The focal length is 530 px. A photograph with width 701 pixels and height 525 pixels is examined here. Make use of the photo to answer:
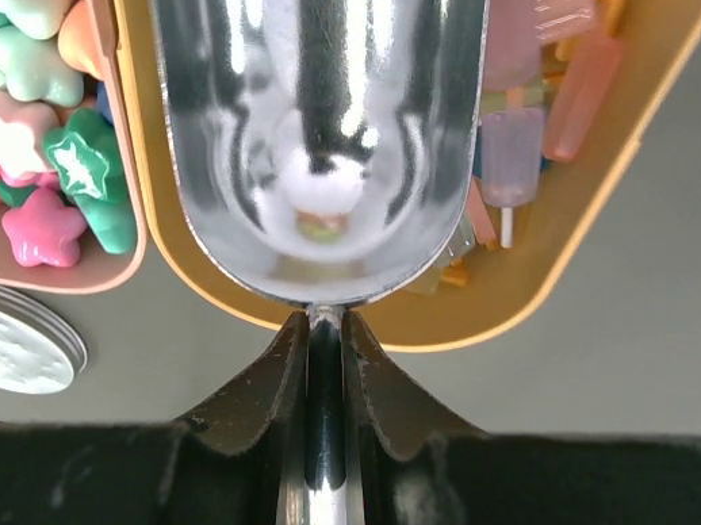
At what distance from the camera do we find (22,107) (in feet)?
0.433

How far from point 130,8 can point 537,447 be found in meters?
0.099

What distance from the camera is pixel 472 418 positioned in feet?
0.889

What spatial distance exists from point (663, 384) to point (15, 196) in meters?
0.259

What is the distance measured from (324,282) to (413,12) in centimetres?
5.4

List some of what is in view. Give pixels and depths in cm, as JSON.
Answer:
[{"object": "metal scoop", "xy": [321, 123], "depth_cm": 9.7}]

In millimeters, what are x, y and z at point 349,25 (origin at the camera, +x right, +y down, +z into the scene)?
(0, -40, 88)

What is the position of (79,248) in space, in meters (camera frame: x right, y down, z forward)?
(-0.083, -0.004, 0.160)

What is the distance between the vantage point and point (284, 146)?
98mm

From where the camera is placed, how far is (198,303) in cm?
22.7

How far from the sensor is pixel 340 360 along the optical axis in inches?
4.48

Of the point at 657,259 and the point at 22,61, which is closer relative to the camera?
the point at 22,61

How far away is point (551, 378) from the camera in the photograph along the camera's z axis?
236mm

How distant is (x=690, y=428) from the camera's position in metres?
0.254

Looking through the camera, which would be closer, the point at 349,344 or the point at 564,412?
the point at 349,344

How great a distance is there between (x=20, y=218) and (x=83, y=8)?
66mm

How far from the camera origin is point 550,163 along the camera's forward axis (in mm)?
131

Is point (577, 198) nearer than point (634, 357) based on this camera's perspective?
Yes
